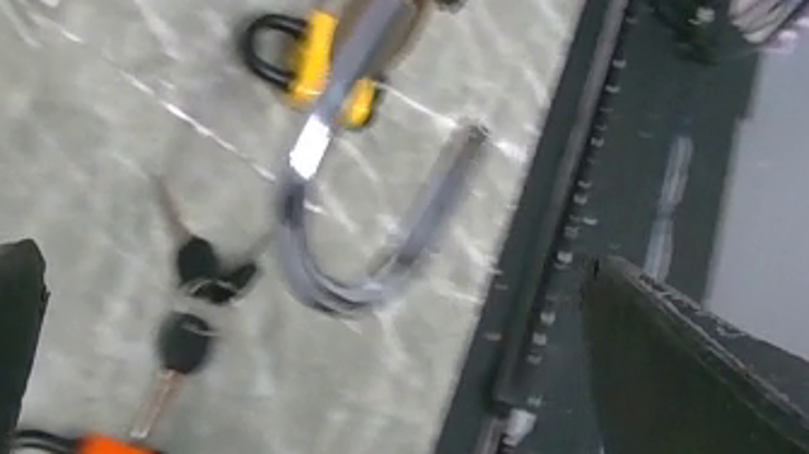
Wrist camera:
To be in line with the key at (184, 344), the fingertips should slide 0.06 meters left.
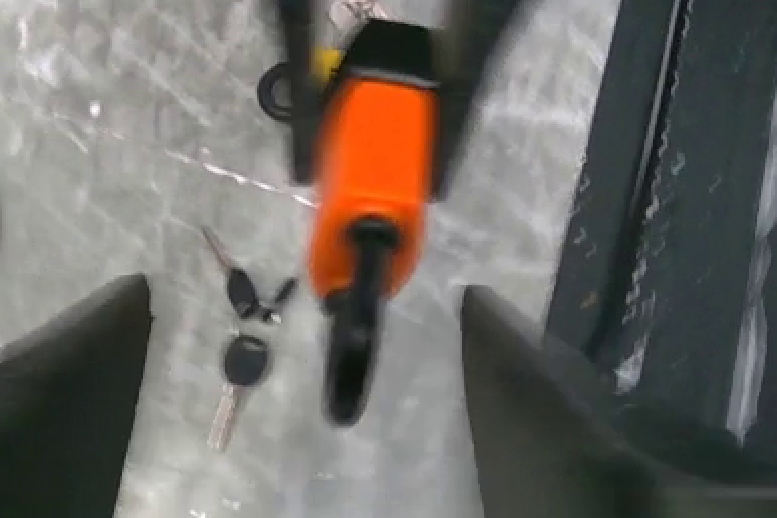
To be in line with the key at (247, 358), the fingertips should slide 0.04 meters left.
